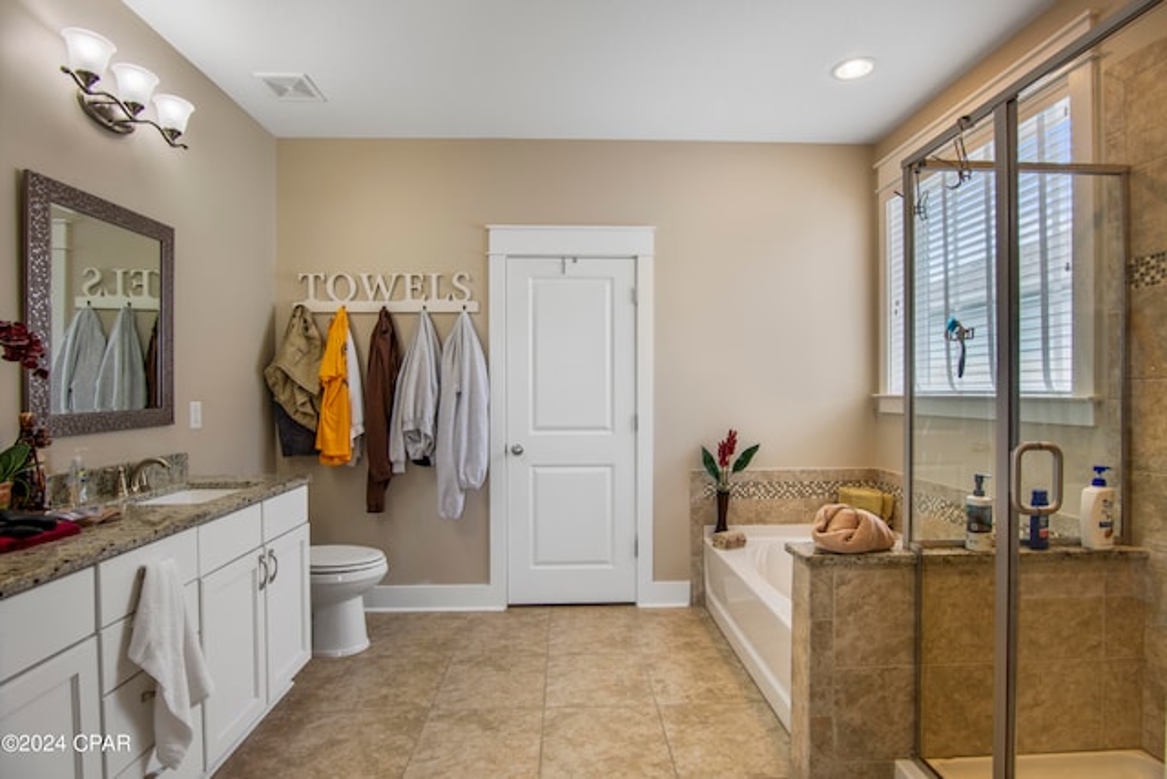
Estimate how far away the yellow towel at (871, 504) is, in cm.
317.4
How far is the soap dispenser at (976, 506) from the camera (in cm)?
168.0
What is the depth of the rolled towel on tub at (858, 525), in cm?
180.9
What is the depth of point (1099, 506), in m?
1.529
